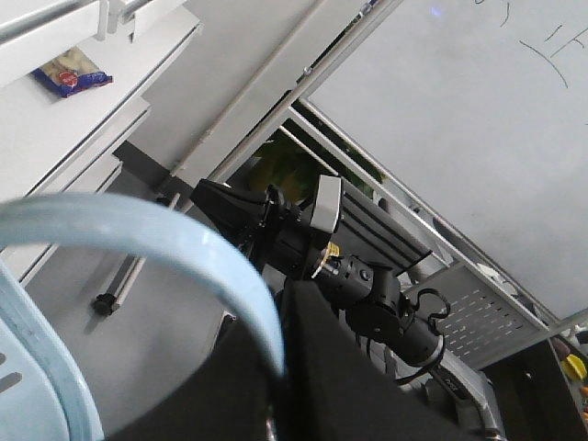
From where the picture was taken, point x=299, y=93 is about 1.063 m away.
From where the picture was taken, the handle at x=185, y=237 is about 0.080 m away.
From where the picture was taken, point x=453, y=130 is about 1.066 m away.
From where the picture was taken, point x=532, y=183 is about 1.102 m away.
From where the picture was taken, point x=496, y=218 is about 1.168 m away.
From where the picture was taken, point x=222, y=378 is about 0.074 m away.
